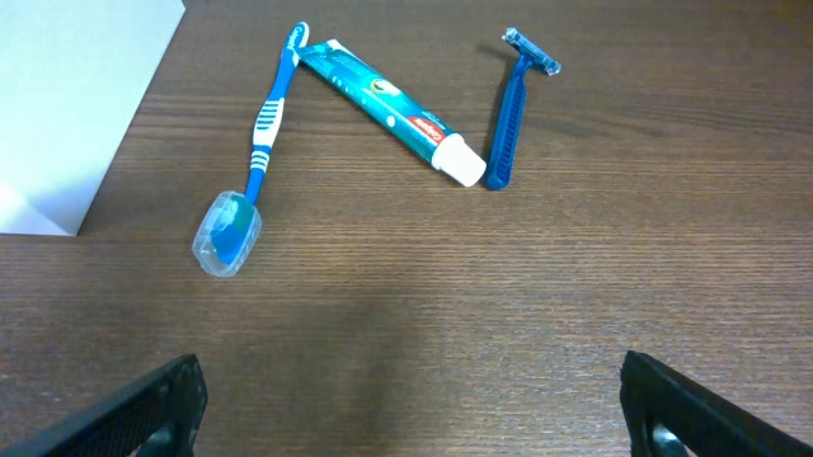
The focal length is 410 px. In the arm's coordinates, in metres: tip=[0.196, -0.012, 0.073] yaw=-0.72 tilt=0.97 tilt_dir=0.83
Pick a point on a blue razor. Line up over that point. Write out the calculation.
Blue razor: pixel (535, 59)
Where the gripper would land: (395, 419)
Gap right in the image ≈ 0.087 m
Gap up in the image ≈ 0.215 m
Image right, in the arm's axes = (cos(yaw), sin(yaw)) = (cos(-0.72), sin(-0.72)) = (0.752, -0.659)
Image up, in the arm's axes = (-sin(yaw), cos(yaw)) = (0.659, 0.752)
Move = gap right × image right + gap up × image up = 0.087 × (0.752, -0.659) + 0.215 × (0.659, 0.752) = (0.207, 0.104) m
Target = tip + move = (0.196, -0.012) + (0.207, 0.104) = (0.403, 0.092) m
Distance to move = √(0.207² + 0.104²) = 0.232 m
Already lined up (within 0.02 m)? 0.232 ≥ 0.02, so no
